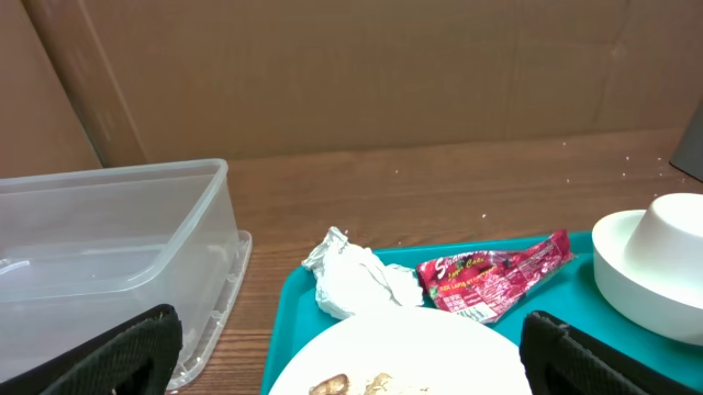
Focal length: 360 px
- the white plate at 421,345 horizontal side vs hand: Right
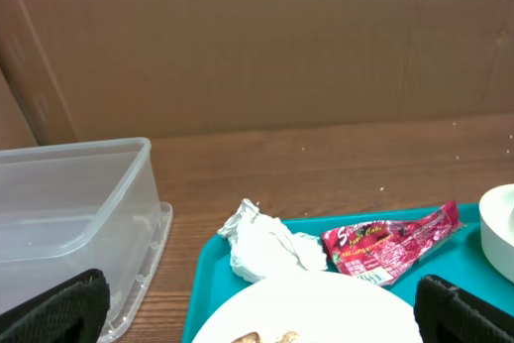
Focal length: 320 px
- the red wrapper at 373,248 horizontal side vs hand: Right
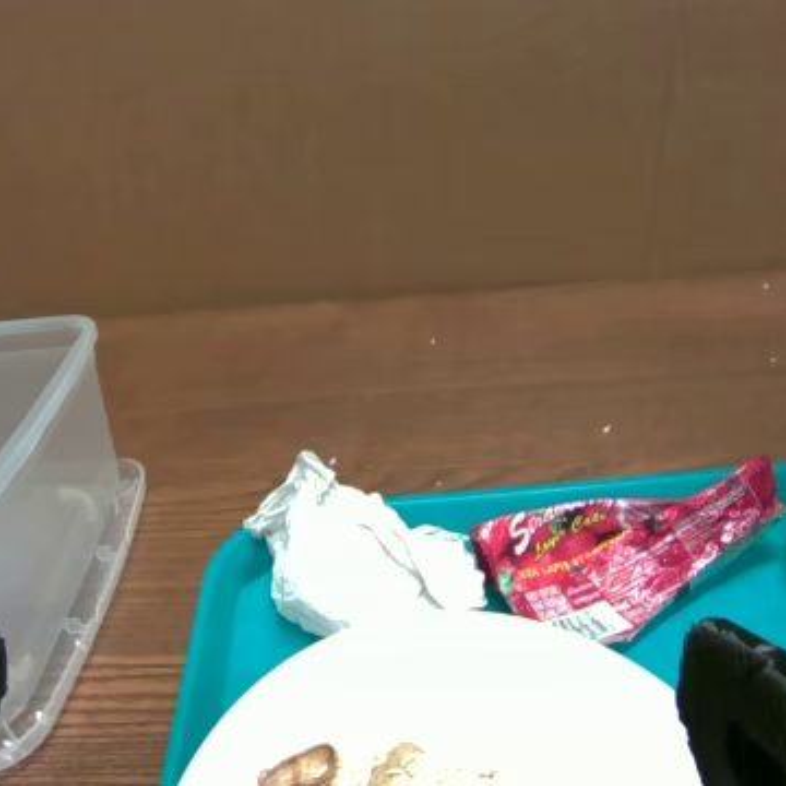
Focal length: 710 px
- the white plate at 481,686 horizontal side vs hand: Right
